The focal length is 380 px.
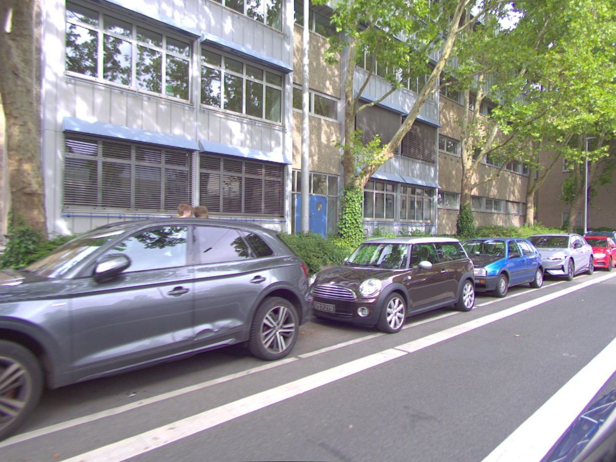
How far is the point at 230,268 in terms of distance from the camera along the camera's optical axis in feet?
13.6

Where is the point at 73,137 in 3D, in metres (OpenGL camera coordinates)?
(-6.66, 2.56, -10.47)

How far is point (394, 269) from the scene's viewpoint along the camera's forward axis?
635cm

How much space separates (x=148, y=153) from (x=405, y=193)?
48.5ft

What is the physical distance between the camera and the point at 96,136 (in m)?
10.9

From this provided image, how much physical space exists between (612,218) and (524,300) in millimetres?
41587

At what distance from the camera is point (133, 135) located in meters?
11.4

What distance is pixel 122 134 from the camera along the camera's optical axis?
11.2m

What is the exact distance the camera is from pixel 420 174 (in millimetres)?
23591

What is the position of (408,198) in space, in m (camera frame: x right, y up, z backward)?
(6.86, 2.20, -26.68)

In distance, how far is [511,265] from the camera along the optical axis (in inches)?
383

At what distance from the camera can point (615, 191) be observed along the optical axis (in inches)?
1606

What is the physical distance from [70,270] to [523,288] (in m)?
10.9

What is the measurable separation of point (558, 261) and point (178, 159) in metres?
13.7

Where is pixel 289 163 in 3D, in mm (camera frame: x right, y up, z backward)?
(-790, 2764, -16165)

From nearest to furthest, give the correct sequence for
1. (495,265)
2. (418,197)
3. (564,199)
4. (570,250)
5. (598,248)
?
(495,265) < (570,250) < (598,248) < (418,197) < (564,199)

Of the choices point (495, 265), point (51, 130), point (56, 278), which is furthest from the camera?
point (51, 130)

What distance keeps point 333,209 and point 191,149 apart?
885cm

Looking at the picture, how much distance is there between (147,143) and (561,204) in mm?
46259

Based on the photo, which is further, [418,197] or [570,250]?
[418,197]

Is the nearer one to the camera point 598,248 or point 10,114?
point 10,114

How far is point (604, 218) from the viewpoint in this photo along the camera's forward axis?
41495 mm

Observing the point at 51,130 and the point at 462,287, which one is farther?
the point at 51,130
